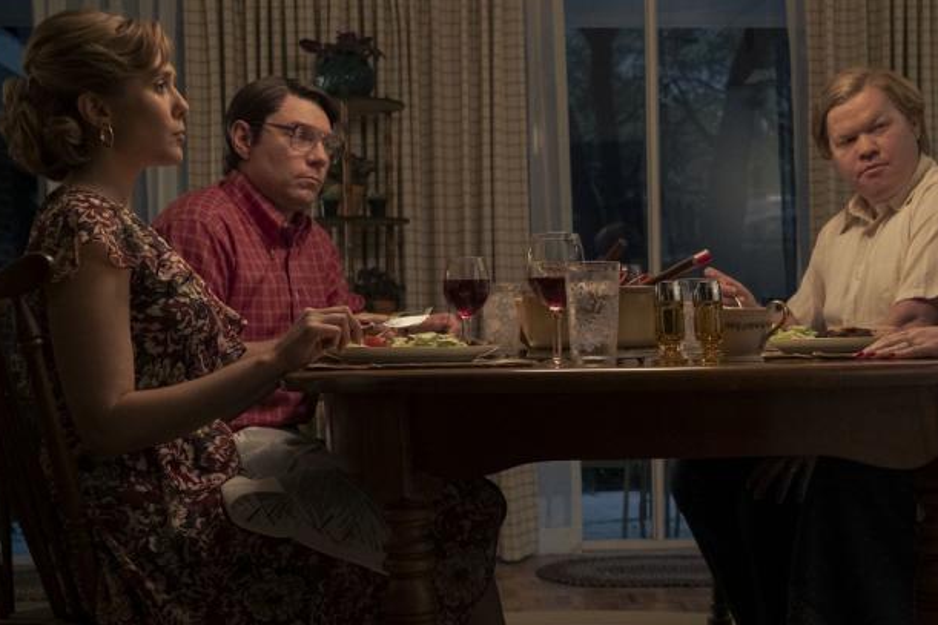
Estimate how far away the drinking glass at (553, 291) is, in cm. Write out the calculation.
Opposite edges: (555, 232), (555, 366)
Actual size ≈ 17.7 cm
Size in the image = 366 - 232 = 134 px
Focal length ≈ 1380 px
Distance from the camera = focal length × actual size / size in the image = 1380 × 17.7 / 134 = 182.3 cm
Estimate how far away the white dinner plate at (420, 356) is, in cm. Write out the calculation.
Opposite edges: (327, 356), (494, 354)
Actual size ≈ 19.9 cm
Size in the image = √((494 - 327)² + (356 - 354)²) = 167 px
Distance from the camera = focal length × actual size / size in the image = 1380 × 19.9 / 167 = 164.4 cm
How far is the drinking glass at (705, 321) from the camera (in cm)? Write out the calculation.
Opposite edges: (704, 277), (708, 365)
Actual size ≈ 10.8 cm
Size in the image = √((708 - 704)² + (365 - 277)²) = 88 px
Distance from the camera = focal length × actual size / size in the image = 1380 × 10.8 / 88 = 169.4 cm
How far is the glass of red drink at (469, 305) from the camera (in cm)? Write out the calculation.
Opposite edges: (468, 255), (468, 343)
Actual size ≈ 12.3 cm
Size in the image = 343 - 255 = 88 px
Distance from the camera = focal length × actual size / size in the image = 1380 × 12.3 / 88 = 192.9 cm
